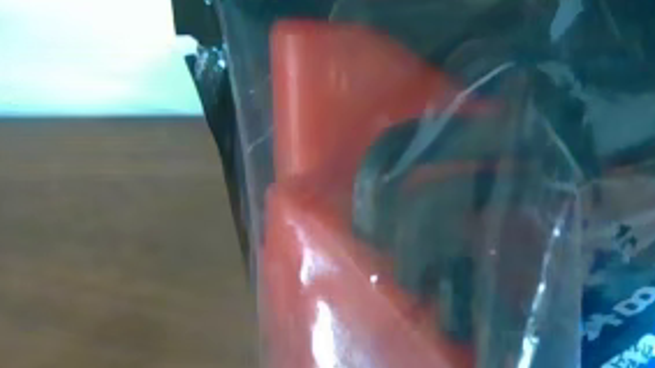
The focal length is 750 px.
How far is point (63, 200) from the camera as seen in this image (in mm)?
402

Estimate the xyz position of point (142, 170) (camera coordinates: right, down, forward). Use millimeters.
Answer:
(-88, -7, 386)

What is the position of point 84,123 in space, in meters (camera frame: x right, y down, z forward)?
(-0.127, -0.033, 0.428)

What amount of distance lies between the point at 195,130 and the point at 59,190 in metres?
0.08

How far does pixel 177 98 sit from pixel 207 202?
0.06 metres

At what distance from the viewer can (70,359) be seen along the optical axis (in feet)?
1.13

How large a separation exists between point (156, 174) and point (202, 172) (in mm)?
28

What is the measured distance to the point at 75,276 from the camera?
369 millimetres

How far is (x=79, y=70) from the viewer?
396mm

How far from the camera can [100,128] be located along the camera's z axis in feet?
1.38

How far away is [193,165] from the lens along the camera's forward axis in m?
0.37

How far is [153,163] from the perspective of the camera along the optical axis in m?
0.38

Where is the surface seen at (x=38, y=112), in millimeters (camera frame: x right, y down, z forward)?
(-159, -41, 452)

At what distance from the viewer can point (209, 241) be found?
33.9 centimetres

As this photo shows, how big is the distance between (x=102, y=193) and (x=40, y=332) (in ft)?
0.23

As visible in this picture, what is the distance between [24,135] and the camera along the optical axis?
0.45 meters
